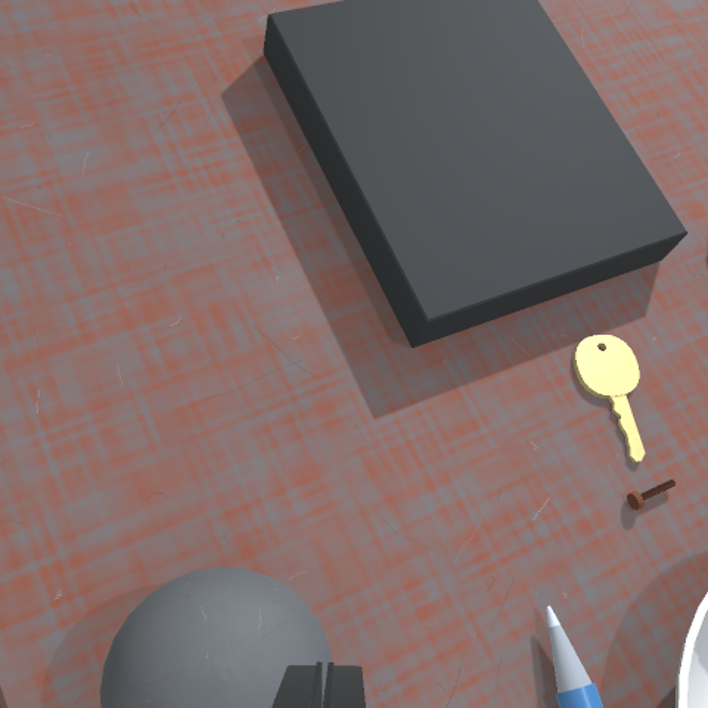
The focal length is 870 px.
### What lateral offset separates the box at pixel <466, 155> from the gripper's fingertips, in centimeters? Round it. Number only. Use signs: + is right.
4

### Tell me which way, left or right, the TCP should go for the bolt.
right

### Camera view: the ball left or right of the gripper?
left

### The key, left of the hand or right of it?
right

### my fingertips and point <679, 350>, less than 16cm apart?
no

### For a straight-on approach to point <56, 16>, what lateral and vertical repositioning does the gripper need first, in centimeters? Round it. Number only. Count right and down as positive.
-13, -16

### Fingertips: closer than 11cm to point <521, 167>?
no

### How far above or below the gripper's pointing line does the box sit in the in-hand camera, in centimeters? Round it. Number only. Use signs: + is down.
-10

